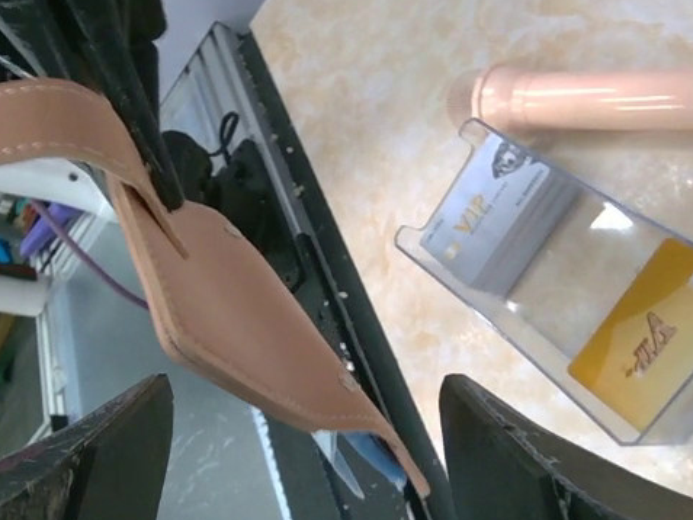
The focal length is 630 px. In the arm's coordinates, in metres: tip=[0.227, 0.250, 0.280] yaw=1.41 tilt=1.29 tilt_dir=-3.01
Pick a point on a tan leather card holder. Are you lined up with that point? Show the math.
Tan leather card holder: pixel (234, 328)
Where the gripper would land if lowered vertically: (306, 387)
Gap right in the picture ≈ -0.001 m
Gap up in the picture ≈ 0.011 m
Picture right, in the arm's axes = (cos(yaw), sin(yaw)) = (cos(1.41), sin(1.41)) = (0.160, 0.987)
Picture up, in the arm's axes = (-sin(yaw), cos(yaw)) = (-0.987, 0.160)
Move = gap right * picture right + gap up * picture up = -0.001 * (0.160, 0.987) + 0.011 * (-0.987, 0.160) = (-0.011, 0.001) m
Target = tip + move = (0.227, 0.250) + (-0.011, 0.001) = (0.216, 0.251) m
Length of the move = sqrt((-0.011)^2 + 0.001^2) = 0.011 m
Lined up (within 0.02 m)? 0.011 < 0.02, so yes
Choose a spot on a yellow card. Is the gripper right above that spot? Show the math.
Yellow card: pixel (687, 299)
Where the gripper would land if lowered vertically: (306, 387)
Gap right in the picture ≈ 0.030 m
Gap up in the picture ≈ 0.064 m
Picture right, in the arm's axes = (cos(yaw), sin(yaw)) = (cos(1.41), sin(1.41)) = (0.160, 0.987)
Picture up, in the arm's axes = (-sin(yaw), cos(yaw)) = (-0.987, 0.160)
Move = gap right * picture right + gap up * picture up = 0.030 * (0.160, 0.987) + 0.064 * (-0.987, 0.160) = (-0.058, 0.040) m
Target = tip + move = (0.227, 0.250) + (-0.058, 0.040) = (0.169, 0.290) m
Length of the move = sqrt((-0.058)^2 + 0.040^2) = 0.070 m
Lined up (within 0.02 m)? 0.070 >= 0.02, so no
